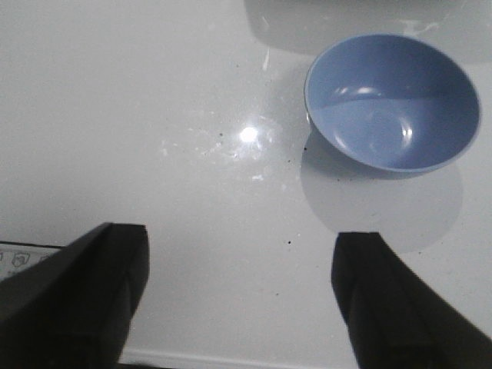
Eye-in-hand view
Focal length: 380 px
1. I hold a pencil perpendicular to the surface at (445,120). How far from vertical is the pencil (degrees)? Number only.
63
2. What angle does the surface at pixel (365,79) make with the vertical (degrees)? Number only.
30
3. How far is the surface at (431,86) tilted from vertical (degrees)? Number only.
24
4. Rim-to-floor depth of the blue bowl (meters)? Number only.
0.054
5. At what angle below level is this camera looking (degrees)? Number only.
66
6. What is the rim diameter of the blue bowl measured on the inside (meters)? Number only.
0.128
